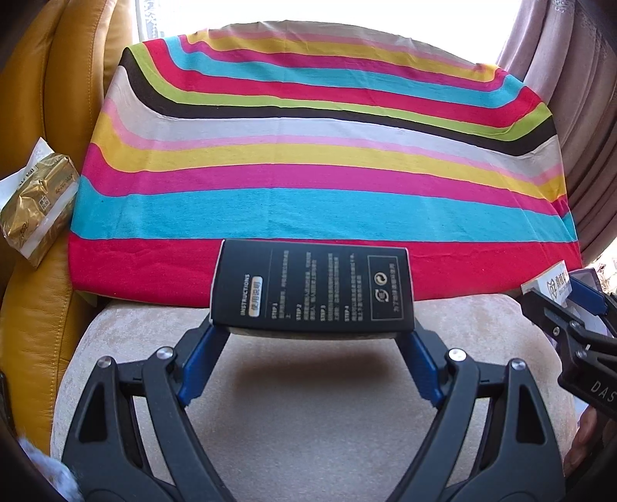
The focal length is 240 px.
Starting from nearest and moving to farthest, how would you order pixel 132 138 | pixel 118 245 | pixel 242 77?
pixel 118 245, pixel 132 138, pixel 242 77

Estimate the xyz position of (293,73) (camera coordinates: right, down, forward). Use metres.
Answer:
(-0.039, -0.365, 0.421)

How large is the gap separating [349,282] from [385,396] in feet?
0.282

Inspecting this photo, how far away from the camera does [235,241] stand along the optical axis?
0.322 feet

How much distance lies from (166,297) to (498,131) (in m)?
0.683

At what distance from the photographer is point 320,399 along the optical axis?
0.385ft

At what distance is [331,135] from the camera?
12.24 inches

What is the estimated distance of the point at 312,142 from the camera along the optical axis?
29.7 cm

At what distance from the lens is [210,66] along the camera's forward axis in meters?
0.369

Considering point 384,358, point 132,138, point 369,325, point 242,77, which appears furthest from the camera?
point 242,77

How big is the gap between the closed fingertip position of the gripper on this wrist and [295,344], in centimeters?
4.2

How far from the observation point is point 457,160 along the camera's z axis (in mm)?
315

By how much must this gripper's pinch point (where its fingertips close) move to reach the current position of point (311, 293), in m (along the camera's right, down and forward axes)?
(0.000, -0.015, -0.041)

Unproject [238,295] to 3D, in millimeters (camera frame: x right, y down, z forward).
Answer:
(-28, 21, 87)

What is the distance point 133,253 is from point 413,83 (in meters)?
0.619

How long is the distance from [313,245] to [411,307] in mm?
49

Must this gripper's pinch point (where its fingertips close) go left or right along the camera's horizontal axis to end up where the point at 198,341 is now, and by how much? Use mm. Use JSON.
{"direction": "left", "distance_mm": 44}

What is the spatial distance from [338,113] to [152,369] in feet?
1.351

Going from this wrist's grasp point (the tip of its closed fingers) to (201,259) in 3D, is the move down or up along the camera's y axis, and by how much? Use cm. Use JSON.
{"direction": "up", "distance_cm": 2.0}

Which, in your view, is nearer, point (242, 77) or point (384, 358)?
point (384, 358)

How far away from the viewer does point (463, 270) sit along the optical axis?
0.652 ft

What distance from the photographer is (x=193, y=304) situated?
0.168 meters

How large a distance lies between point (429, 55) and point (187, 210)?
2.188ft

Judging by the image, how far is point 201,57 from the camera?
354 millimetres

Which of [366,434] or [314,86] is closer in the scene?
[366,434]

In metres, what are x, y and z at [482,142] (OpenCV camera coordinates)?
(0.363, -0.211, 0.376)

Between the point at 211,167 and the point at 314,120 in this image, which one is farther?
the point at 314,120
